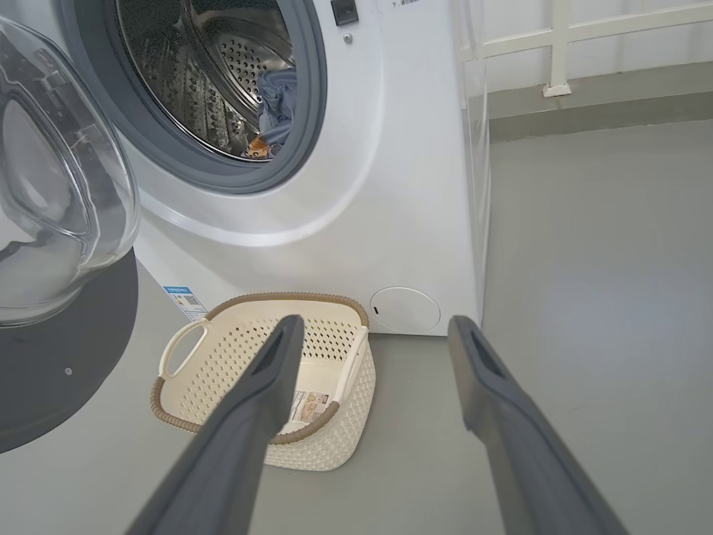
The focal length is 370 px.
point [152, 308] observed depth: 87.2 centimetres
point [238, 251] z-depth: 53.5 centimetres
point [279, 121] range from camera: 54.9 centimetres
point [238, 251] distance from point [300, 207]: 13.2 centimetres
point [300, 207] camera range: 46.7 centimetres
